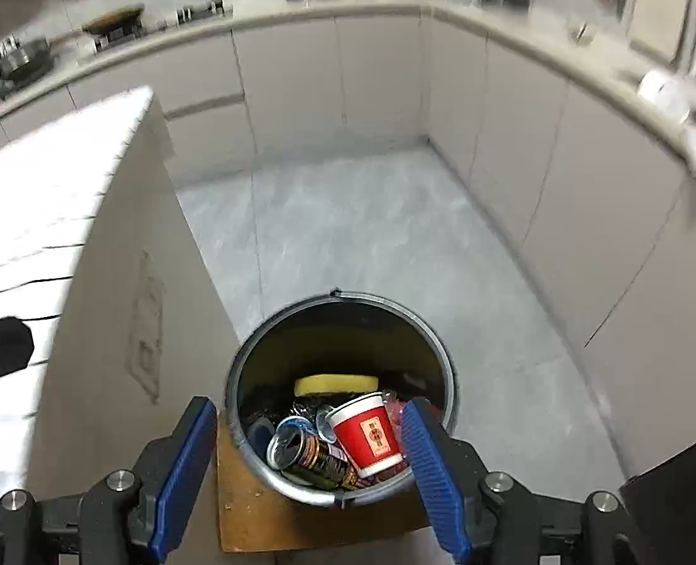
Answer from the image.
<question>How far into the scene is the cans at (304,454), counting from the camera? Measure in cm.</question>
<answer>37.0 cm from the camera.</answer>
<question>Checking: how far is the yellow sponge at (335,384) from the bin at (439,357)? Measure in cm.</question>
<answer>It's about 14.7 cm.</answer>
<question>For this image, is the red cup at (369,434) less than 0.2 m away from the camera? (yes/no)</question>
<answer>No</answer>
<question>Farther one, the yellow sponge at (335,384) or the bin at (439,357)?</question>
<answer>That would be the yellow sponge.</answer>
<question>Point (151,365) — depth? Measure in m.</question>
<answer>The camera is 0.425 m from point (151,365).</answer>
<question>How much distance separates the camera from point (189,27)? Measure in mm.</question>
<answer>1227 mm.</answer>
